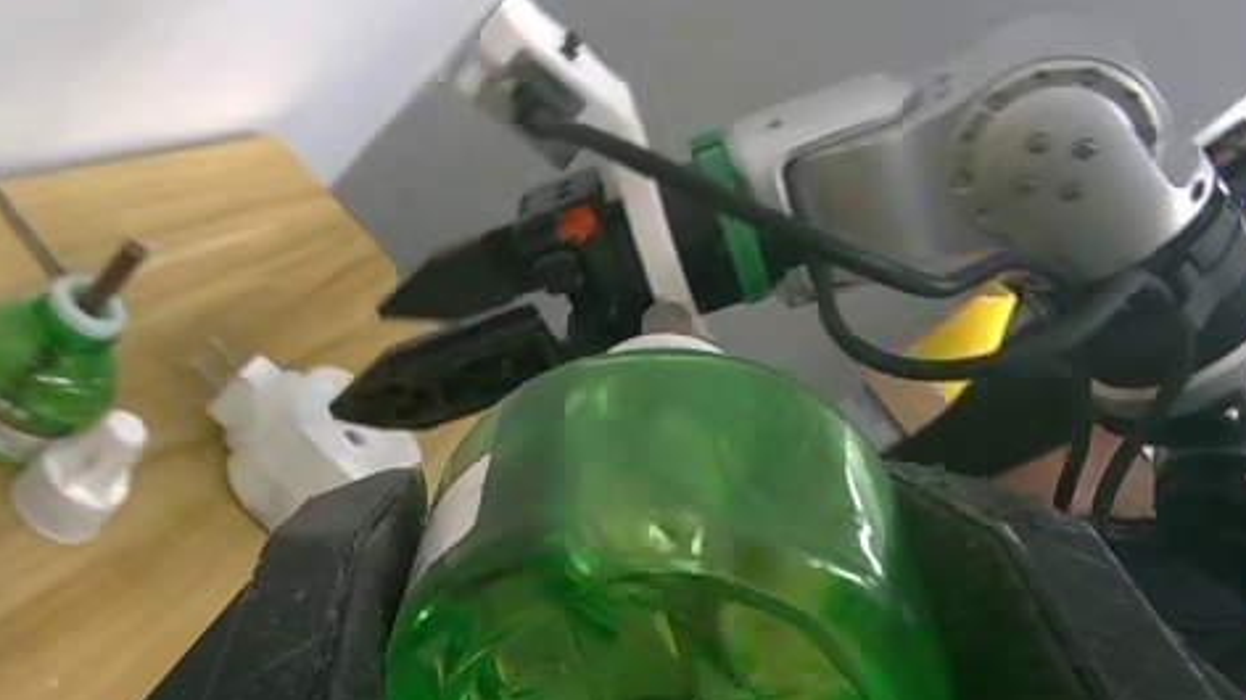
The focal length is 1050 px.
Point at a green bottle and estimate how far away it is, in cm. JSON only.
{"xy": [661, 630], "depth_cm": 7.5}
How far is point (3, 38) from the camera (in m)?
0.314
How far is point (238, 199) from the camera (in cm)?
48.7
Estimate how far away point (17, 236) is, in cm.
35.7
